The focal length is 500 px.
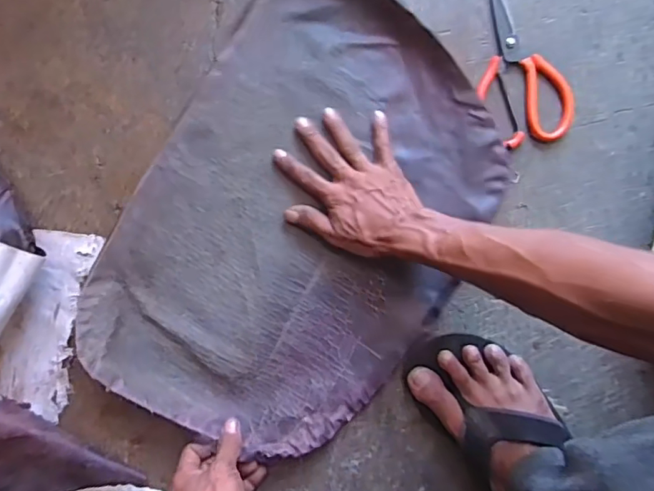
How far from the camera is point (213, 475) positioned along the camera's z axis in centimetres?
48.7

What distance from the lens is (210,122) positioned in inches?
21.79

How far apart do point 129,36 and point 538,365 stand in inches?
23.81

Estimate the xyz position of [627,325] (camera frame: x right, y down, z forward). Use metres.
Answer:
(0.202, 0.052, 0.365)

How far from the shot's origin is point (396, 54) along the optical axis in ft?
1.85

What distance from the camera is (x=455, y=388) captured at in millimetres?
555

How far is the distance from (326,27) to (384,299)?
0.32 m

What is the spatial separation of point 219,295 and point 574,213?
0.41 m

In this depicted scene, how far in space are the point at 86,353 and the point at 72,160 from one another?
0.729ft

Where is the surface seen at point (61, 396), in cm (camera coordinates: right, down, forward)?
(-30.3, 17.0, 55.5)

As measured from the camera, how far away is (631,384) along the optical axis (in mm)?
597

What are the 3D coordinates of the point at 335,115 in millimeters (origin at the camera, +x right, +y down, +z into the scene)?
(8, -149, 558)

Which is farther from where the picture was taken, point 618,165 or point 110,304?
point 618,165

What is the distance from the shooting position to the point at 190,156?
553 millimetres

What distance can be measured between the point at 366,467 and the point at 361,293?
0.19 meters

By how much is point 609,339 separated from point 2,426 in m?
0.57

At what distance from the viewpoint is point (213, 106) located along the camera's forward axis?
556 millimetres

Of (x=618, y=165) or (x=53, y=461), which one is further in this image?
(x=618, y=165)

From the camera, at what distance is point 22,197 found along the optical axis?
54.5 cm

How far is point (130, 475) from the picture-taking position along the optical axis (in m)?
0.56
